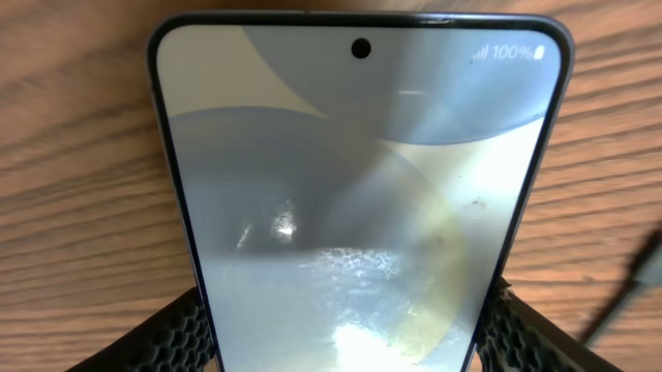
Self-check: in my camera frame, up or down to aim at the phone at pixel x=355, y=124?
up

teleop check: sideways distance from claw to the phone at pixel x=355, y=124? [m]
0.006 to the right

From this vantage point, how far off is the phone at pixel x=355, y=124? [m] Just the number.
0.066

